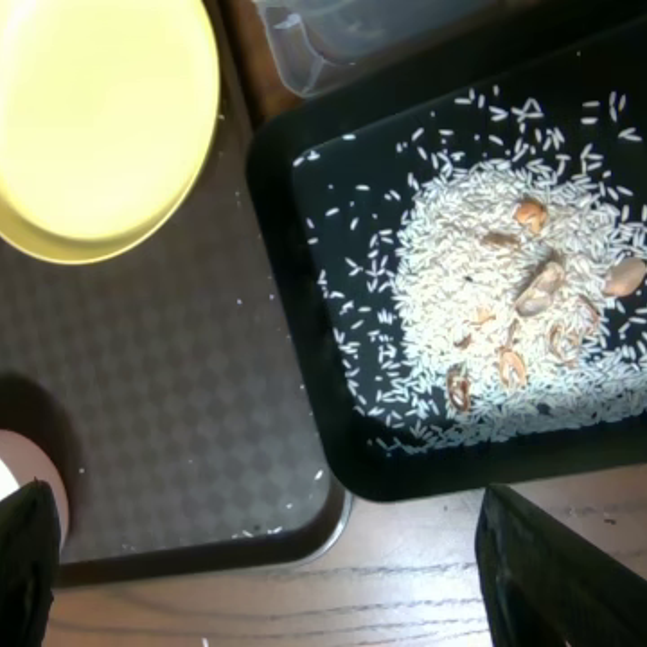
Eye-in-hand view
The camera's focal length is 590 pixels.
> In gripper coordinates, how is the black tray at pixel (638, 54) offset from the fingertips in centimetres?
16 cm right / 7 cm up / 20 cm forward
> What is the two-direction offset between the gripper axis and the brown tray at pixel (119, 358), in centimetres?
9 cm left / 10 cm down
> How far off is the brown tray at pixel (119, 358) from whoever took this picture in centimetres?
36 cm
